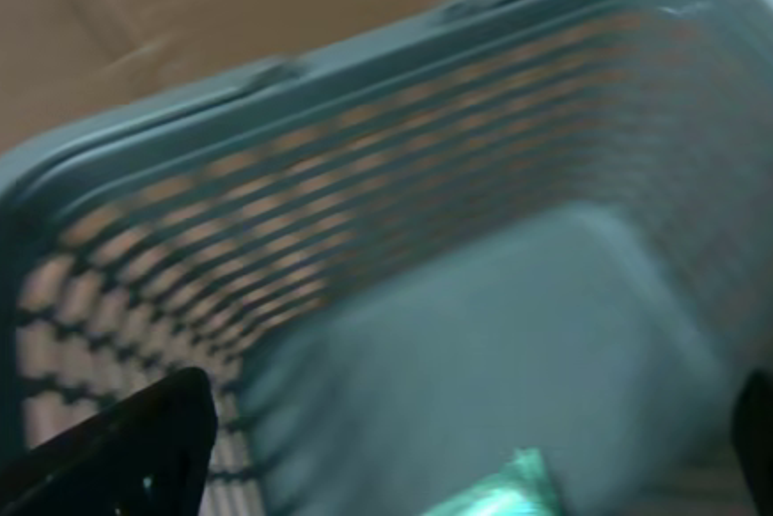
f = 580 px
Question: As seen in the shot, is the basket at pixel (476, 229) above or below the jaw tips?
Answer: above

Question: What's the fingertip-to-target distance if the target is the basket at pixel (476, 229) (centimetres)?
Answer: 39.8

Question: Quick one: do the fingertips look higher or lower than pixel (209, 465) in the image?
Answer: higher

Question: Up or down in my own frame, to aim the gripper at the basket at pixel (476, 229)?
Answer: down

